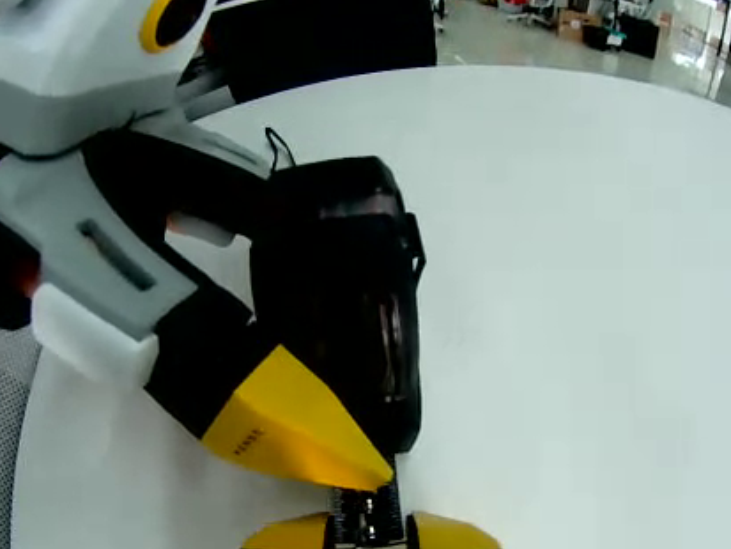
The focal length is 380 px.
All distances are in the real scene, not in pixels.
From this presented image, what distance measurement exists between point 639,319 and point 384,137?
224 millimetres

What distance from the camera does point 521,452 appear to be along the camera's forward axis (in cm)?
12.3

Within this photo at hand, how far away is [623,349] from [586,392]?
1.30 inches

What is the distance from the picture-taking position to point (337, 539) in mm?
91

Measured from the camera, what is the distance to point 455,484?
0.391 feet

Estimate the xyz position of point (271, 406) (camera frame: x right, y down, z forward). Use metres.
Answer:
(-0.020, 0.028, 0.075)

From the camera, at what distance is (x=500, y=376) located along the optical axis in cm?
14.6

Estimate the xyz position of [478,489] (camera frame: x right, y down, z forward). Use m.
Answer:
(0.042, 0.078, 0.116)

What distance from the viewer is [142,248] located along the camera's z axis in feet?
0.265

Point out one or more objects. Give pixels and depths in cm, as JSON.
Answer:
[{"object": "blade", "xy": [370, 514], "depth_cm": 9.6}]

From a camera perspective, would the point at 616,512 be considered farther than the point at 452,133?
No

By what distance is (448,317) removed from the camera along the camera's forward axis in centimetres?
16.8

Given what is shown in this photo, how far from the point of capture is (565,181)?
0.229 meters

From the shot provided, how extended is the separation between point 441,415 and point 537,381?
0.145ft

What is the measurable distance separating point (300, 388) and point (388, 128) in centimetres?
26.4

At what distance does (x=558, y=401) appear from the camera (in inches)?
5.26

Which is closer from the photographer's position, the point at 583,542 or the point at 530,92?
the point at 583,542

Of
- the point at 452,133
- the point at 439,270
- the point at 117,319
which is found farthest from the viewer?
the point at 452,133
